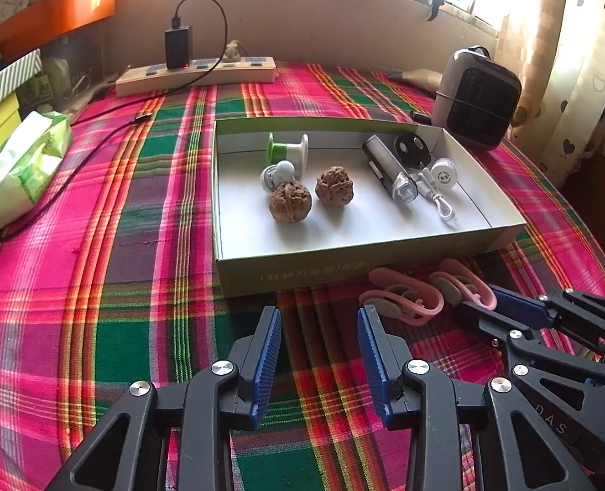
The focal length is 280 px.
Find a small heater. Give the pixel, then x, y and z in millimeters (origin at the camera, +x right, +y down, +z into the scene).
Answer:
(478,99), at (220, -186, 270)

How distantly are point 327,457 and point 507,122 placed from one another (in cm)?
41.7

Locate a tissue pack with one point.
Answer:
(22, 169)

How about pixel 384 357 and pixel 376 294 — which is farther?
pixel 376 294

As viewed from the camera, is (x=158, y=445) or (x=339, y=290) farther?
(x=339, y=290)

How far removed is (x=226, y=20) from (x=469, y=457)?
0.669 metres

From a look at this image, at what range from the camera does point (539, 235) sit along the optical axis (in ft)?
0.765

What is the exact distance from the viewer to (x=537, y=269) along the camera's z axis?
7.87 inches

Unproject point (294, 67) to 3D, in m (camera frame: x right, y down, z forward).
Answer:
(-0.019, -0.324, 0.440)

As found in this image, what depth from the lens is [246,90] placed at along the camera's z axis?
0.340m

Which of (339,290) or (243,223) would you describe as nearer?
(339,290)

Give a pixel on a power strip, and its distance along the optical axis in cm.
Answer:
(195,71), 32.8 cm

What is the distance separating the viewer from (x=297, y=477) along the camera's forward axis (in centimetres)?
9.8

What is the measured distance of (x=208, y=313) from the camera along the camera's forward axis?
0.481 ft

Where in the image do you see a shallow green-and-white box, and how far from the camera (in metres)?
[355, 270], 0.159 metres

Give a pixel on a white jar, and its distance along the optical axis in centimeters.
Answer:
[444,172], 23.2 centimeters

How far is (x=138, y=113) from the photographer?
0.280 m

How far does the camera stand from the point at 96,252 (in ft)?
0.518

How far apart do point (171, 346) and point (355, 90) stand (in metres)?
0.434

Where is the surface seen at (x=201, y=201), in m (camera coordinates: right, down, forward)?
(-0.075, -0.032, 0.198)

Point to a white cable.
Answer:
[439, 201]

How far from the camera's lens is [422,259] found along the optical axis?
0.568 feet

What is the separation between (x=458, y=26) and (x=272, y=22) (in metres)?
0.424
